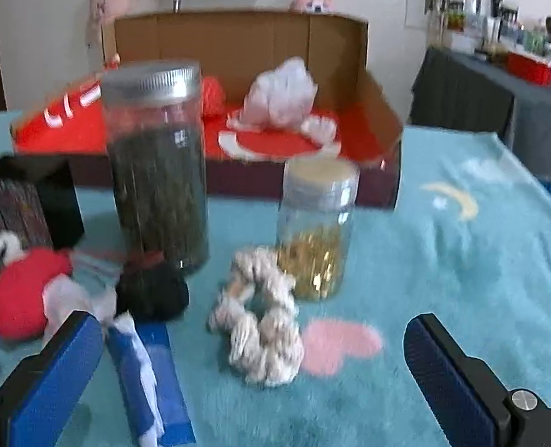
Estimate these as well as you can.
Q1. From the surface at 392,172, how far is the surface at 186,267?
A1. approx. 17 centimetres

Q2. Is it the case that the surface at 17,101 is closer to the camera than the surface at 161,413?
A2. no

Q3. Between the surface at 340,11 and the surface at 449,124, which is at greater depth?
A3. the surface at 340,11

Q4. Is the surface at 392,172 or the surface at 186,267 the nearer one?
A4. the surface at 186,267

